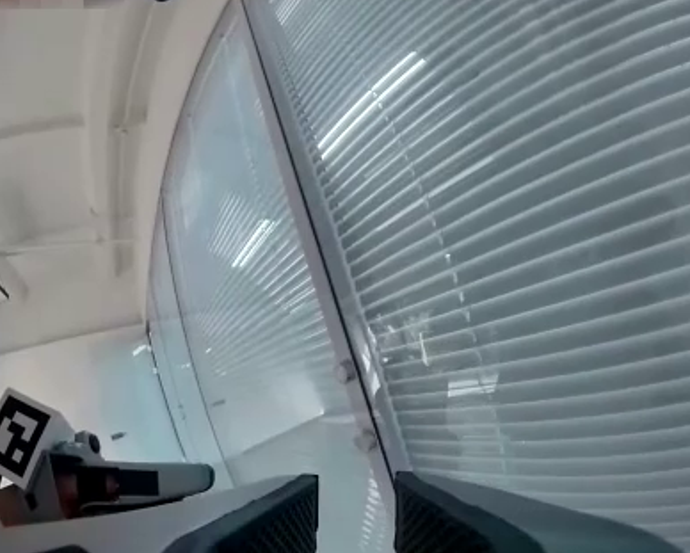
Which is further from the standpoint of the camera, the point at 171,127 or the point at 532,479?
the point at 171,127

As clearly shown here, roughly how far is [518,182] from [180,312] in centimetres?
143.3

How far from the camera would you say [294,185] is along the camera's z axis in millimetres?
443

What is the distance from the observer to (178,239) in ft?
3.730

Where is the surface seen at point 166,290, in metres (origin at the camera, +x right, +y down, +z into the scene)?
(-1.101, 0.044, 1.511)

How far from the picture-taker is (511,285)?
24.5 cm

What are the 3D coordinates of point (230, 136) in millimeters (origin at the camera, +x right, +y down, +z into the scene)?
(-291, -372, 663)

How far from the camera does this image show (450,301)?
293 millimetres

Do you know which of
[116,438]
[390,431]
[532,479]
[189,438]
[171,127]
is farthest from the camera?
[116,438]

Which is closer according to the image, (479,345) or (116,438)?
(479,345)

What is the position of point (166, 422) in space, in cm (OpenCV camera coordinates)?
(-260.7, 194.0, 305.4)

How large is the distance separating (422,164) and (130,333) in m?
4.544

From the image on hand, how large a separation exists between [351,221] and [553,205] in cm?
25.9

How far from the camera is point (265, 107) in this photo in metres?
0.513

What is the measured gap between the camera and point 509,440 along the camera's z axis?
9.04 inches

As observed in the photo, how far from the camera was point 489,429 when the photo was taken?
0.247 meters

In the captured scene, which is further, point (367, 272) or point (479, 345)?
point (367, 272)

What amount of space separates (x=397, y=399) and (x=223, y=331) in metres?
0.627

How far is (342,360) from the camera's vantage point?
1.224ft

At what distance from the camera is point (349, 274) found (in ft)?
1.315

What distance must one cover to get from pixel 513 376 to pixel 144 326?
15.169 ft

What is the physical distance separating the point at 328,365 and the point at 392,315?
143mm

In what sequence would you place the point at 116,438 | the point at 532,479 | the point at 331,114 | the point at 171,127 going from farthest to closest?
1. the point at 116,438
2. the point at 171,127
3. the point at 331,114
4. the point at 532,479
